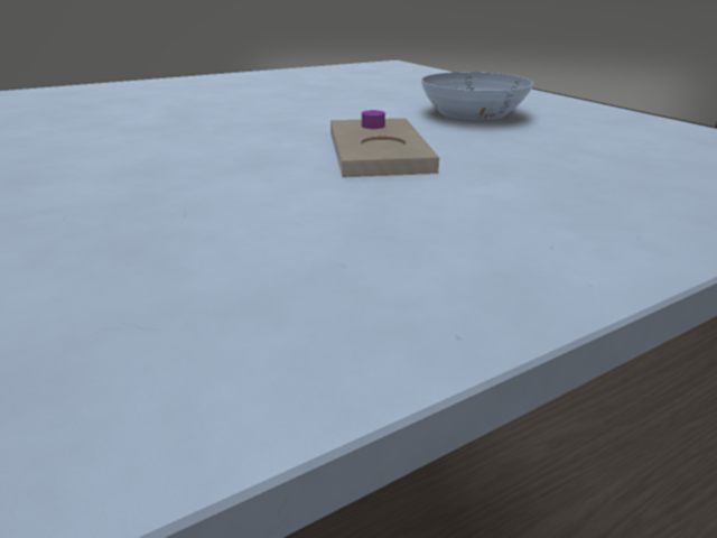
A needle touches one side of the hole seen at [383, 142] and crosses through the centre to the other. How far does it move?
3.7 cm.
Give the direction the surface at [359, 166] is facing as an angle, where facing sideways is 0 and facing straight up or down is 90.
1 deg.
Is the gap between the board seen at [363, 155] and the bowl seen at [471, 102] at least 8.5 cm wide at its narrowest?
No.
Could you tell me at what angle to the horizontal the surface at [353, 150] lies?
0 deg.
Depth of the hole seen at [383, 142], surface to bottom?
0.3 cm.
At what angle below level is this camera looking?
30 deg.
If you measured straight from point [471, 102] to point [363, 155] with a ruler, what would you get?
17.8 cm.
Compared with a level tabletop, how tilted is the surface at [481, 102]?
60 deg.
